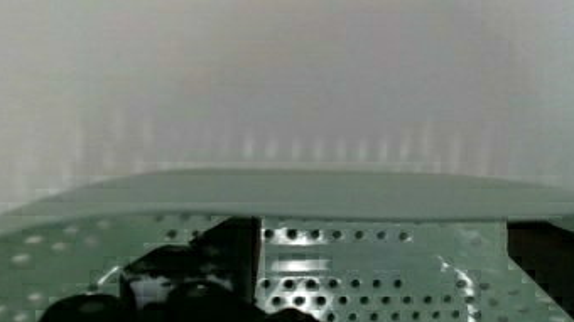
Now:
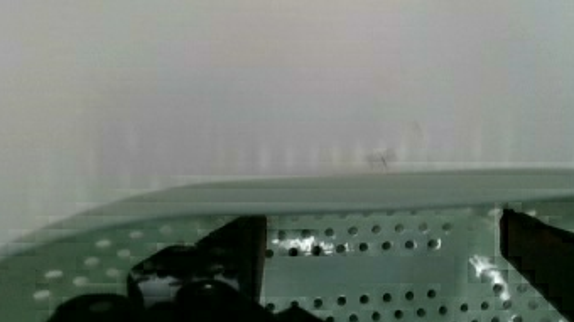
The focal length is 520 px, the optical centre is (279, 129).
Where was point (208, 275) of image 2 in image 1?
on the gripper
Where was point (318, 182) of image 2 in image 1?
out of view
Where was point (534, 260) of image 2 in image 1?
on the gripper
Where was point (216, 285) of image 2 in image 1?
on the gripper
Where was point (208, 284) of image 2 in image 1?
on the gripper
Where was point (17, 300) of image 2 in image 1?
out of view
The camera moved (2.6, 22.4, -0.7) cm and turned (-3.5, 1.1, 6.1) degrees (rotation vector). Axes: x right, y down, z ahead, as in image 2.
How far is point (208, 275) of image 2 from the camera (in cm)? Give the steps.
Match in image 1: it moves with the camera, so can't triangulate
Estimated depth ≈ 11.2 cm
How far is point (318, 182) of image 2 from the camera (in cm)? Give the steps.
Match in image 1: out of view, so can't triangulate
Estimated depth ≈ 19.6 cm
